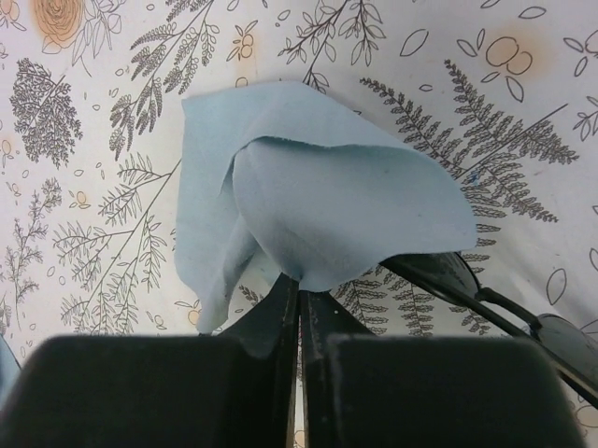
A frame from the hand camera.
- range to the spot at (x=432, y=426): 0.029 metres
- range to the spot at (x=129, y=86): 0.176 metres
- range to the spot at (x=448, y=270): 0.125 metres
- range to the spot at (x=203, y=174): 0.165 metres
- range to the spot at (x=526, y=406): 0.029 metres
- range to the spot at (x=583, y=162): 0.108 metres
